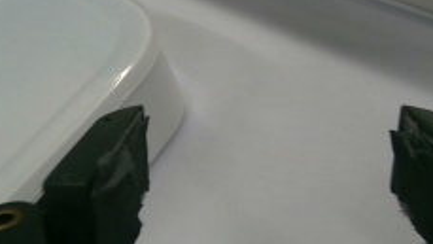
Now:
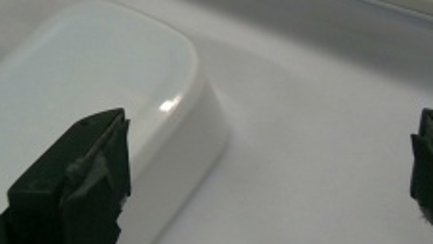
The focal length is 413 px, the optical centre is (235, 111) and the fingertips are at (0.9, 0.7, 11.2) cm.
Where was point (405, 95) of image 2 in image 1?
[365, 79]
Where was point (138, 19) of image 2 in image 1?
out of view
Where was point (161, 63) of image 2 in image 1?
[112, 34]
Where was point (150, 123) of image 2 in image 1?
[97, 95]
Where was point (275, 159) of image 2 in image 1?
[234, 140]
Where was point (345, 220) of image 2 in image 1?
[308, 205]
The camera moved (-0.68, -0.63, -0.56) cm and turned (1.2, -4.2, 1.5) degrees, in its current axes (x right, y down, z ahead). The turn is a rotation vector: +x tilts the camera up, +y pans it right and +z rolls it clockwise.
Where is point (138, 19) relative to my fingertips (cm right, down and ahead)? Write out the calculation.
Same point in image 1: out of view, so can't triangulate
Depth ≈ 20.3 cm
Right of the camera = (x - centre x) × depth / focal length = (138 - 235) × 20.3 / 413 = -4.8 cm
Down from the camera = (y - centre y) × depth / focal length = (19 - 111) × 20.3 / 413 = -4.5 cm
Offset = (right, down, depth) - fingertips = (-4.8, -4.5, 20.3) - (0.9, 0.7, 11.2) = (-5.7, -5.2, 9.1) cm
Between the fingers? no
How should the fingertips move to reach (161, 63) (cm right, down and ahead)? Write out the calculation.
Same point in image 1: (112, 34)
Lens distortion: small
Corrected for the turn = (112, 34) rotated by (-1.2, 4.2, -1.5) degrees = (143, 47)
Disparity in x = 143 - 161 = -18 px
Pixels from centre = 143 - 235 = -92 px
Depth = (focal length × move right - pixels from centre × move ahead) / disparity = (413 × (-0.68) - (-92) × (-0.56)) / (-18) = (-280.84 - 51.52) / (-18) = -332.36 / (-18) = 18.5 cm
Right of the camera = (x - centre x) × depth / focal length = (161 - 235) × 18.5 / 413 = -3.3 cm
Down from the camera = (y - centre y) × depth / focal length = (63 - 111) × 18.5 / 413 = -2.2 cm
Offset = (right, down, depth) - fingertips = (-3.3, -2.2, 18.5) - (0.9, 0.7, 11.2) = (-4.2, -2.9, 7.3) cm
Between the fingers? no
